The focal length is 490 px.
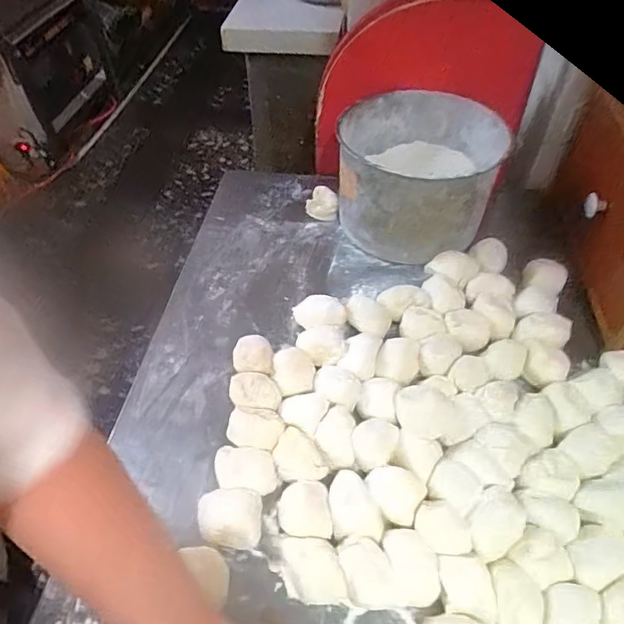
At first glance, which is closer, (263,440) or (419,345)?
(263,440)

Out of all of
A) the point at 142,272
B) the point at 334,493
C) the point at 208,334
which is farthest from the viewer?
the point at 142,272

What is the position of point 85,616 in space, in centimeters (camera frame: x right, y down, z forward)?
(-18.5, 24.8, 39.9)

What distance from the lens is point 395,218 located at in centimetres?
58.9

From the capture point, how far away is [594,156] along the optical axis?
2.085 feet

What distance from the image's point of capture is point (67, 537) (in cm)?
28.3

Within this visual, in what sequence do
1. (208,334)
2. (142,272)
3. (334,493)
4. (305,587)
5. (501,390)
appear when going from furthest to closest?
1. (142,272)
2. (208,334)
3. (501,390)
4. (334,493)
5. (305,587)

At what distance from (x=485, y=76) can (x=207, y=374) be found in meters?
0.563

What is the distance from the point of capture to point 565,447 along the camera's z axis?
456 millimetres

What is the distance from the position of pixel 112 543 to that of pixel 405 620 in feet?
0.810

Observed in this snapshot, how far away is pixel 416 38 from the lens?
24.32 inches

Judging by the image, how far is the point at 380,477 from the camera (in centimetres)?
44.7

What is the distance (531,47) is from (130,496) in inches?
26.78

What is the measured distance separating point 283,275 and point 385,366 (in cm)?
19.8

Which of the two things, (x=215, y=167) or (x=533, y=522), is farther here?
(x=215, y=167)

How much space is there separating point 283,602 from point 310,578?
3.7 centimetres

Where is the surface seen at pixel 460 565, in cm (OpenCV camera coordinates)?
(11.8, 20.2, 39.1)

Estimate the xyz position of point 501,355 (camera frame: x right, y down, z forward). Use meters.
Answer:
(0.203, 0.046, 0.525)

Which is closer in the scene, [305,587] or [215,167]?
[305,587]

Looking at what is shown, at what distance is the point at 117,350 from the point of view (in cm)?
157.1

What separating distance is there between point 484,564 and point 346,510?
11.7cm

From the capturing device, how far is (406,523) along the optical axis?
0.423 m

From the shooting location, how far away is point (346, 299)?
0.602 metres
